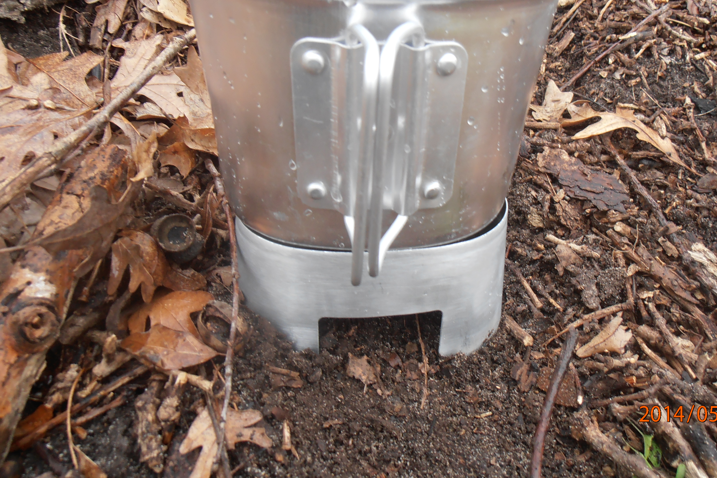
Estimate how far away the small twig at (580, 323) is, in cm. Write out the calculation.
Edge pixels: (543, 344), (632, 305)
Physical size ≈ 4.3 cm
Size in pixels = sqrt((632 - 543)^2 + (344 - 305)^2) = 97 px
Focal length ≈ 560 px
Distance = focal length * physical size / size in pixels = 560 * 4.3 / 97 = 24.8 cm
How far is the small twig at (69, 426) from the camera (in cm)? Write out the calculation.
Edge pixels: (79, 370), (76, 470)
Physical size ≈ 3.6 cm
Size in pixels = sqrt((79 - 76)^2 + (470 - 370)^2) = 100 px
Distance = focal length * physical size / size in pixels = 560 * 3.6 / 100 = 20.2 cm
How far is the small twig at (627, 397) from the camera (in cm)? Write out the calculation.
Edge pixels: (589, 406), (667, 383)
Physical size ≈ 3.1 cm
Size in pixels = sqrt((667 - 589)^2 + (406 - 383)^2) = 81 px
Distance = focal length * physical size / size in pixels = 560 * 3.1 / 81 = 21.4 cm
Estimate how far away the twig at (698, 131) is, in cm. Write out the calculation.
Edge pixels: (685, 95), (711, 165)
Physical size ≈ 5.1 cm
Size in pixels = sqrt((711 - 685)^2 + (165 - 95)^2) = 75 px
Distance = focal length * physical size / size in pixels = 560 * 5.1 / 75 = 38.1 cm
